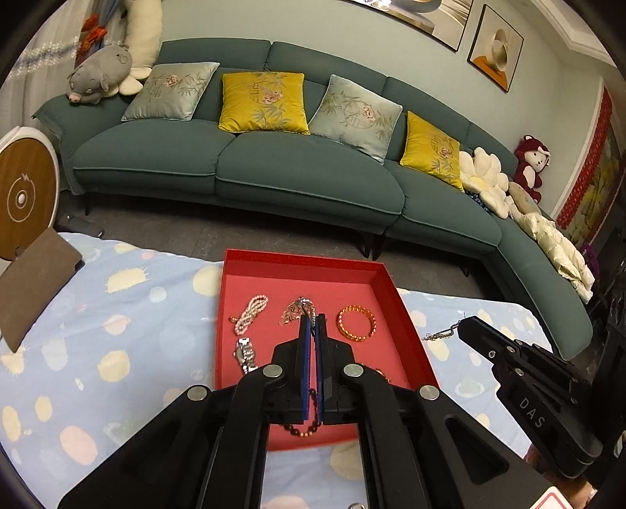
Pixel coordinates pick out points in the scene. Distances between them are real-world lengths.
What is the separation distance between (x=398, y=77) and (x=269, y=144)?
1059mm

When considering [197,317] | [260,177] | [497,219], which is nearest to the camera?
[197,317]

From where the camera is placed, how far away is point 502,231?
105.9cm

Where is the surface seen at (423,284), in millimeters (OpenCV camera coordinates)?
(536, 106, 1109)

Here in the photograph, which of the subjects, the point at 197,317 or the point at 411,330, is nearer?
the point at 197,317

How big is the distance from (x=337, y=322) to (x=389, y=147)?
1.18 meters

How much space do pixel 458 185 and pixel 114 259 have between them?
1480 millimetres

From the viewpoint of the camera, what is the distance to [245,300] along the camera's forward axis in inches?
12.26

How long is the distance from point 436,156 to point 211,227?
3.943 ft

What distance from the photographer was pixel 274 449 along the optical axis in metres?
0.18

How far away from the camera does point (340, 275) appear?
374 mm

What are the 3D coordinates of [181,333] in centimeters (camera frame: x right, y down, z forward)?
(-15.7, 8.2, 24.8)

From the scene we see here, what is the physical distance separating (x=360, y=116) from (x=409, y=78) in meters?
0.63

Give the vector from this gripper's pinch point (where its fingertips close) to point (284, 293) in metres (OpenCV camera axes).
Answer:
(-0.042, 0.007, 0.209)

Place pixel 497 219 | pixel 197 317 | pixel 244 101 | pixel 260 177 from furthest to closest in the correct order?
pixel 497 219 → pixel 244 101 → pixel 260 177 → pixel 197 317

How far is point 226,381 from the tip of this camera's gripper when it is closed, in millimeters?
160

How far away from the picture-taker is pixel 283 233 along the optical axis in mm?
1093

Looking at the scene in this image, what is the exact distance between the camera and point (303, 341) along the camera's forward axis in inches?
4.04

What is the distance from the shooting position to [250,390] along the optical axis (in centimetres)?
6.8

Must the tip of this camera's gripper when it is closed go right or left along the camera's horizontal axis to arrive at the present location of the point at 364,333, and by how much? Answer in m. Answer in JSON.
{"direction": "right", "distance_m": 0.071}

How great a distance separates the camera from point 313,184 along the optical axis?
0.79 metres

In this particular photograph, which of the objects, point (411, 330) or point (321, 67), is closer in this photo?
point (411, 330)

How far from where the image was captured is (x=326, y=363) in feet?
0.29

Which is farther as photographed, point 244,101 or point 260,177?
point 244,101

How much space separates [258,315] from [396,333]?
7.58 inches

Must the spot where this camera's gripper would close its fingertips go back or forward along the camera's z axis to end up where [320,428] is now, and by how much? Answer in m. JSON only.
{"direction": "forward", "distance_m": 0.082}

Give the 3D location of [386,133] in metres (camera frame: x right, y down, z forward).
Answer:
(0.367, -0.656, 1.066)
